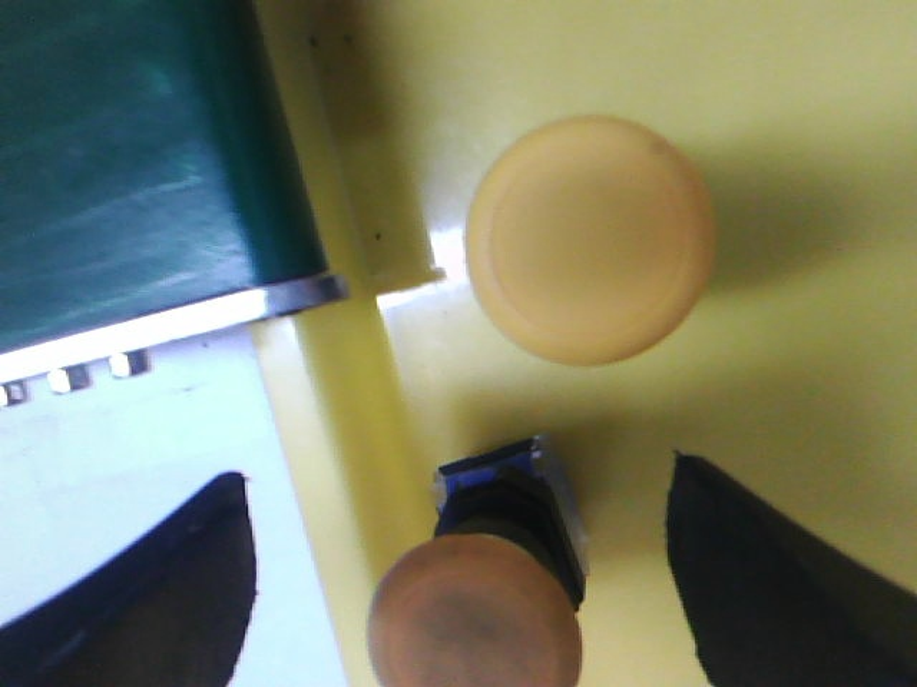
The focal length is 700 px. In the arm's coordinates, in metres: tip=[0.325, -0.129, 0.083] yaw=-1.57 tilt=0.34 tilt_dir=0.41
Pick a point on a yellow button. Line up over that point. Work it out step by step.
Yellow button: pixel (591, 236)
Going straight down, the gripper lands at: (509, 428)
Gap right in the image ≈ 0.020 m
Gap up in the image ≈ 0.046 m
Image right, in the arm's axes = (cos(yaw), sin(yaw)) = (cos(-1.57), sin(-1.57)) = (0.001, -1.000)
Image up, in the arm's axes = (-sin(yaw), cos(yaw)) = (1.000, 0.001)
Move = gap right · image right + gap up · image up = 0.020 · (0.001, -1.000) + 0.046 · (1.000, 0.001) = (0.046, -0.020) m
Target = tip + move = (0.325, -0.129) + (0.046, -0.020) = (0.371, -0.149) m
Length of the move = √(0.046² + (-0.020)²) = 0.050 m
Lined up before the move (within 0.02 m)? 0.050 ≥ 0.02, so no
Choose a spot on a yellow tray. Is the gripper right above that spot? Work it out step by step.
Yellow tray: pixel (784, 382)
Going straight down, the gripper lands at: (509, 428)
Gap right in the image ≈ 0.071 m
Gap up in the image ≈ 0.012 m
Image right, in the arm's axes = (cos(yaw), sin(yaw)) = (cos(-1.57), sin(-1.57)) = (0.001, -1.000)
Image up, in the arm's axes = (-sin(yaw), cos(yaw)) = (1.000, 0.001)
Move = gap right · image right + gap up · image up = 0.071 · (0.001, -1.000) + 0.012 · (1.000, 0.001) = (0.012, -0.071) m
Target = tip + move = (0.325, -0.129) + (0.012, -0.071) = (0.337, -0.200) m
Length of the move = √(0.012² + (-0.071)²) = 0.072 m
Lined up (within 0.02 m)? 0.072 ≥ 0.02, so no
